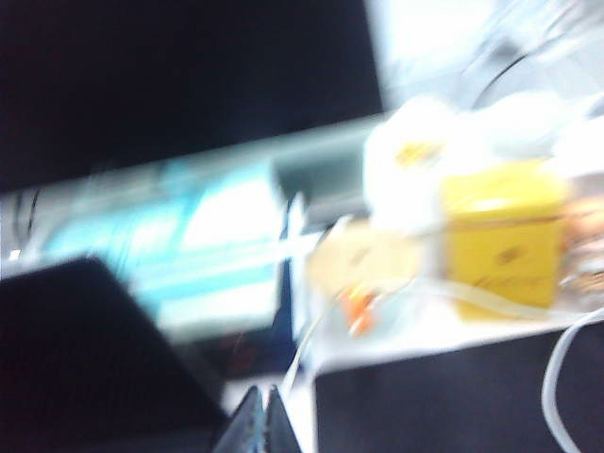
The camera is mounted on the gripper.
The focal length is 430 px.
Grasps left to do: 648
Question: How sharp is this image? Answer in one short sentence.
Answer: The image is very blurry, with few crisp details.

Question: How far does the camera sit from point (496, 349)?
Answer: 14.6 inches

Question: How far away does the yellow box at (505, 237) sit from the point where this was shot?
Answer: 13.3 inches

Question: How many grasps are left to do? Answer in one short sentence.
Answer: There are 648 grasps left to do.

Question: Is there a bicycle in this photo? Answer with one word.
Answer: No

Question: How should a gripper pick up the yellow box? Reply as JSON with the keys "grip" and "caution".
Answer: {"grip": "close gently on two opposite sides", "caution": "avoid squeezing hard and keep clear of the nearby white cable"}

